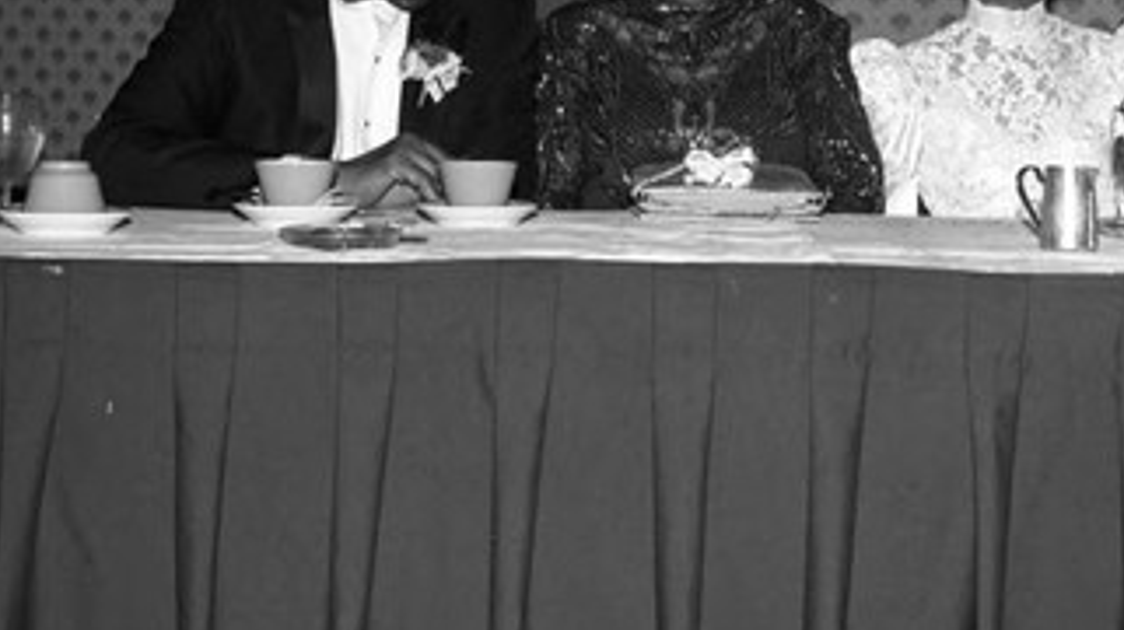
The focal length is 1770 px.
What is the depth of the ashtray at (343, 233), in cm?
236.9
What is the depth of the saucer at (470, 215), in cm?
263.5
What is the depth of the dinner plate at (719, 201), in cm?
282.4
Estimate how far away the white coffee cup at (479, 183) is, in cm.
268.6
